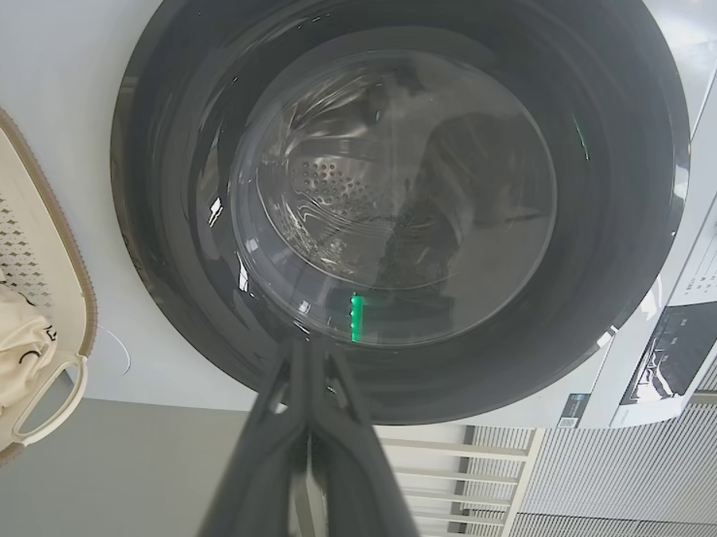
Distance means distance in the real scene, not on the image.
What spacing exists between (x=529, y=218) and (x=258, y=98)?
0.25 metres

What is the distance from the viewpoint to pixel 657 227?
0.39 meters

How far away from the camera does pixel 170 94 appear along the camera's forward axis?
0.34 metres

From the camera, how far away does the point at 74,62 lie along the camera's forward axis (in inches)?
14.35

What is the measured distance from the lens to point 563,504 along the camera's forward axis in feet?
5.62

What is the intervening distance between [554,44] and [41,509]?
30.29 inches

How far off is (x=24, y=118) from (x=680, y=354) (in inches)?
26.74

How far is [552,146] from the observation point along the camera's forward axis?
1.262 feet

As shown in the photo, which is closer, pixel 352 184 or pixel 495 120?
pixel 495 120

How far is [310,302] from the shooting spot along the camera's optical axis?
0.52 meters

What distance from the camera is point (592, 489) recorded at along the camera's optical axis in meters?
1.66

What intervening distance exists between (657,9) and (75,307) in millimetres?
565

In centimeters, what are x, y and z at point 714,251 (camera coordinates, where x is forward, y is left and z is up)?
(43.9, -31.2, 1.5)

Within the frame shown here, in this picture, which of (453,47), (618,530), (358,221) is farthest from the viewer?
(618,530)

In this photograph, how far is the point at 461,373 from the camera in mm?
498

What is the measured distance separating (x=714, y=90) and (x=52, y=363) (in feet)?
2.03

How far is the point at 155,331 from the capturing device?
0.55 metres

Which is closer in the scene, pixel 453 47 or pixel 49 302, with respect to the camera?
pixel 453 47

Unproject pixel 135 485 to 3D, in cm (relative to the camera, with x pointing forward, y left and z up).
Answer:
(83.1, 40.0, -39.2)

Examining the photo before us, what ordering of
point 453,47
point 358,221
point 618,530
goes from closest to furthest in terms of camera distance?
point 453,47 → point 358,221 → point 618,530

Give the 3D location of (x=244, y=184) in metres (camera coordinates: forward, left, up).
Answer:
(0.452, 0.109, 0.080)

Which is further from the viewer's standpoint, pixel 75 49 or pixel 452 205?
pixel 452 205

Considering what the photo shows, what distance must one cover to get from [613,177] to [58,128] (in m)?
0.46
